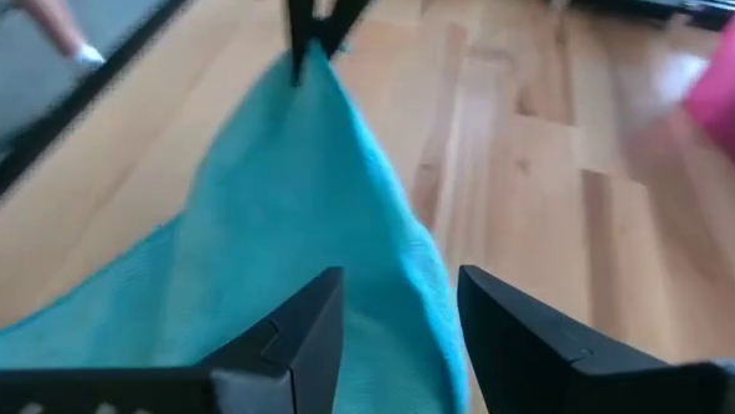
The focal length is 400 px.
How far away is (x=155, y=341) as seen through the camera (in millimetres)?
174

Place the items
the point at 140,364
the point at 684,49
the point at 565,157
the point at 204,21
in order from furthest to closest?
the point at 684,49 → the point at 204,21 → the point at 565,157 → the point at 140,364

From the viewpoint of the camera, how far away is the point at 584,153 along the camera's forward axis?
27.5cm

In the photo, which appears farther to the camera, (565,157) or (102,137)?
(565,157)

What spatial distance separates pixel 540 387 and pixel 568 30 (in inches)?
15.28

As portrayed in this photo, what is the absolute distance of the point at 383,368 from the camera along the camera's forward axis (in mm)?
172

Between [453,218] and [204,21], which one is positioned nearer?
[453,218]

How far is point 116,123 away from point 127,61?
0.203 feet

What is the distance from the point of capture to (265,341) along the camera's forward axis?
64 millimetres

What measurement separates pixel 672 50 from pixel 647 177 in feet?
0.58

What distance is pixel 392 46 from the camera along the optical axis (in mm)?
325

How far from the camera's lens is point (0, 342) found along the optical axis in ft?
0.54

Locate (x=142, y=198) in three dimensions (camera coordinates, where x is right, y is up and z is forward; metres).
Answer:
(-0.124, 0.005, 0.220)

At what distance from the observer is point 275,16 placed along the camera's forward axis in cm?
33.2

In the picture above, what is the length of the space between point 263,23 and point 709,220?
34.5 cm

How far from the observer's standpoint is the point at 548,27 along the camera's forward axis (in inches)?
14.37

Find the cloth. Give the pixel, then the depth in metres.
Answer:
[397, 317], 0.178 metres

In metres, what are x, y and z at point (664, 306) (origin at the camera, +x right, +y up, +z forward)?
(0.159, -0.053, 0.214)
